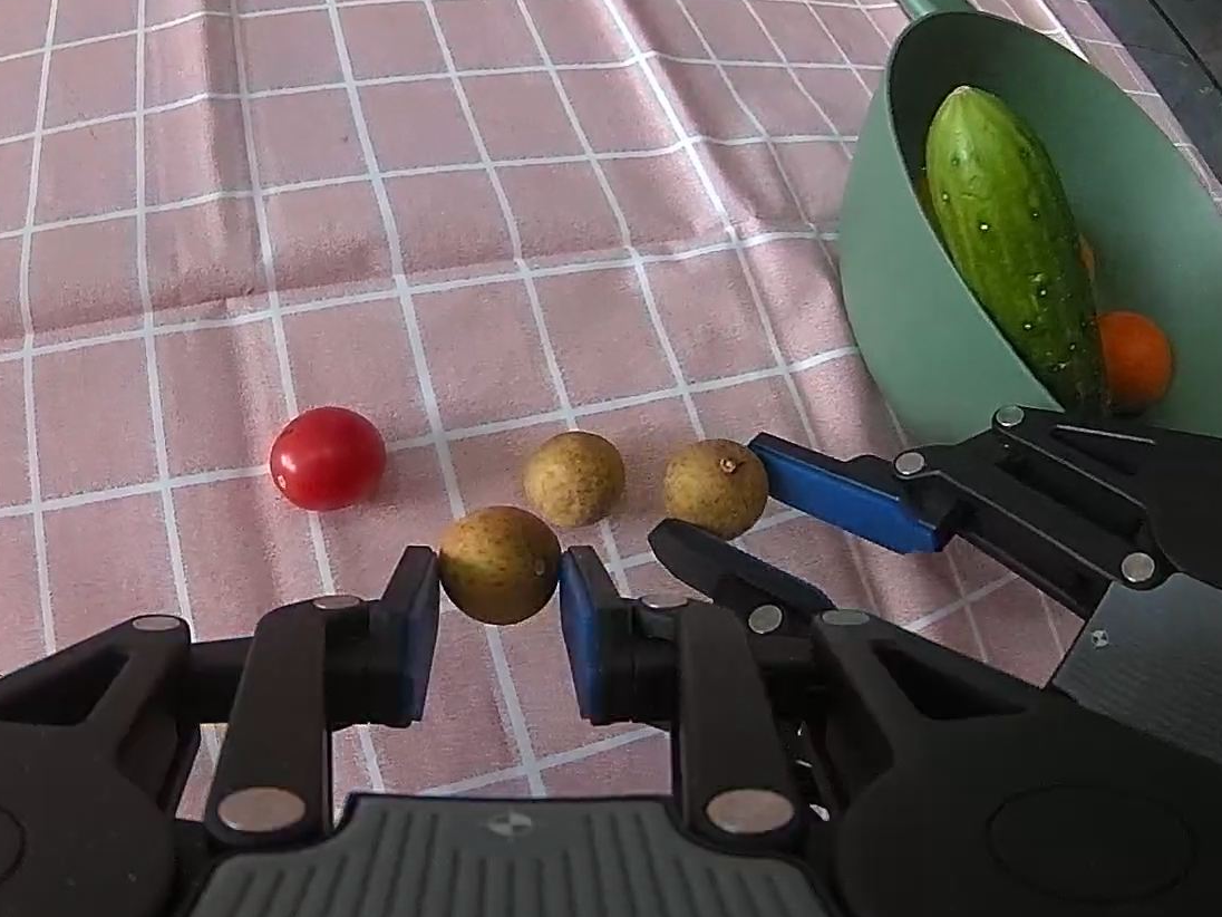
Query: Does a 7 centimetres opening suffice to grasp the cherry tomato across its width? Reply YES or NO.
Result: YES.
